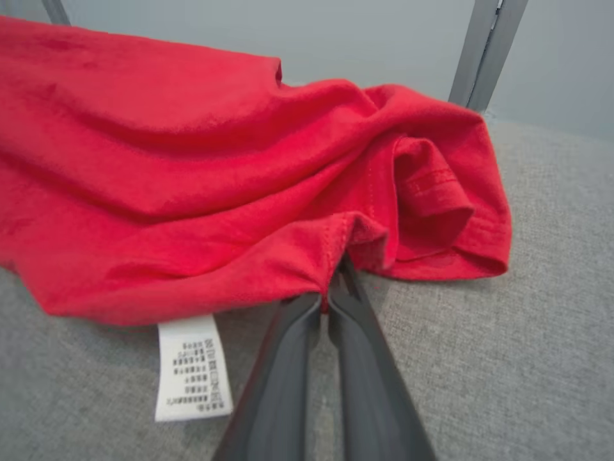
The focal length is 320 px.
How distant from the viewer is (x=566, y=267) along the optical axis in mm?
152

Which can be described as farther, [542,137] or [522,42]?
[522,42]

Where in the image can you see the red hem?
[325,250]

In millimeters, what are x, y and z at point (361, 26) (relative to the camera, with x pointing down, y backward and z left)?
(-358, -540, -96)

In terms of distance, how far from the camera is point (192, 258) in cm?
14.4

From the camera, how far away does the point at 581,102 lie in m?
0.476

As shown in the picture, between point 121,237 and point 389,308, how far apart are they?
0.428 ft

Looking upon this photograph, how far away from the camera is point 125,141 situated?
15.4 centimetres

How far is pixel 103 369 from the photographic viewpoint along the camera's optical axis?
0.419ft

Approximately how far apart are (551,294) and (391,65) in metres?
0.537

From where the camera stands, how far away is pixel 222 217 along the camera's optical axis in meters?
0.147

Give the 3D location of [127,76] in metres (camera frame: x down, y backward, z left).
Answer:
(-0.081, -0.163, 0.094)

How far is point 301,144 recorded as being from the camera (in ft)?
0.484

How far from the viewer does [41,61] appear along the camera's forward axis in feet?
0.566

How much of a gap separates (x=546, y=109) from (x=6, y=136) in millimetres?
672

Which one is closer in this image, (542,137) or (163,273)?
(163,273)

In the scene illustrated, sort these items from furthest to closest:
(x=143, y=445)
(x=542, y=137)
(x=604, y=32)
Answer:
(x=604, y=32), (x=542, y=137), (x=143, y=445)

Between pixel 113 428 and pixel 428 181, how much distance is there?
159 millimetres
